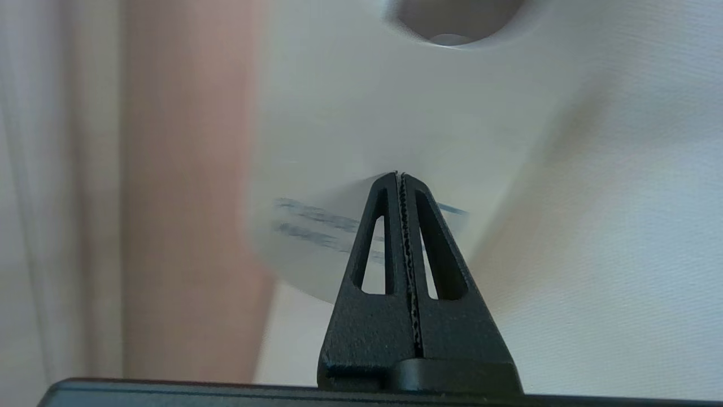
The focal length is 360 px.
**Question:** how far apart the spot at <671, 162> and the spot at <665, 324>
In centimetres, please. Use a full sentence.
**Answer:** Measured point to point, the spot at <671, 162> and the spot at <665, 324> are 6.3 centimetres apart.

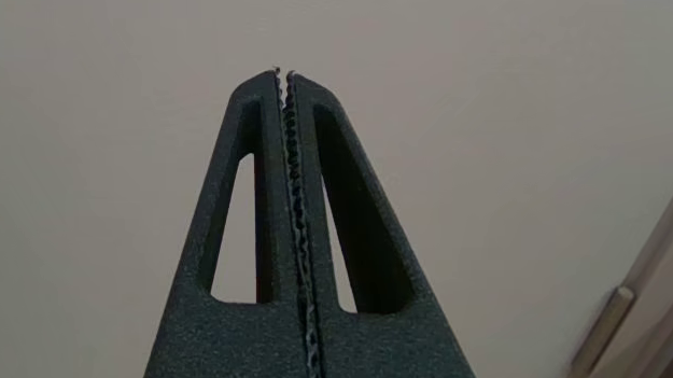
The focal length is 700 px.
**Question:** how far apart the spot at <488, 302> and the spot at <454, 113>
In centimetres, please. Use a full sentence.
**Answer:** Measured point to point, the spot at <488, 302> and the spot at <454, 113> are 22.5 centimetres apart.

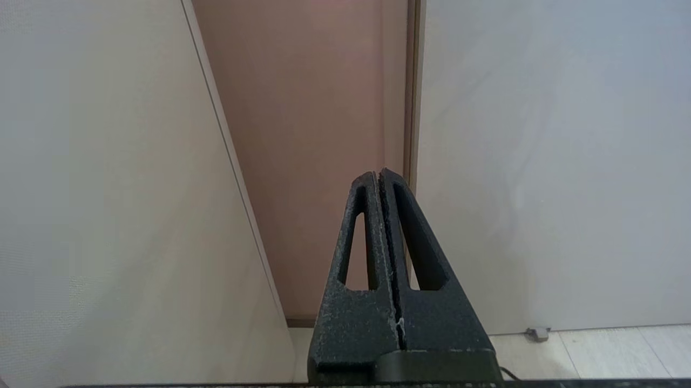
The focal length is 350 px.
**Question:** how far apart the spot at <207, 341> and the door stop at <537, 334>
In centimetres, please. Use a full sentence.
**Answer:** Measured point to point, the spot at <207, 341> and the door stop at <537, 334> are 75.0 centimetres apart.

